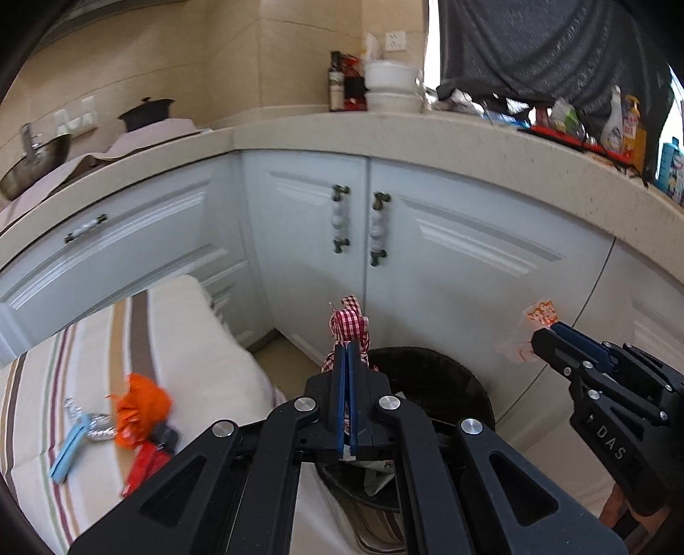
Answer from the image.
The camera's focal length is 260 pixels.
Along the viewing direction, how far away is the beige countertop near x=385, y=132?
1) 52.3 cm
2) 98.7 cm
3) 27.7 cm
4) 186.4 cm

3

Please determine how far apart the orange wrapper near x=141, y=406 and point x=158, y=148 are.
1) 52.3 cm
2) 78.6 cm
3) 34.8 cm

1

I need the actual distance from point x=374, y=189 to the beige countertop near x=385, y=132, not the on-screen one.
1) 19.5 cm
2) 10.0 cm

2

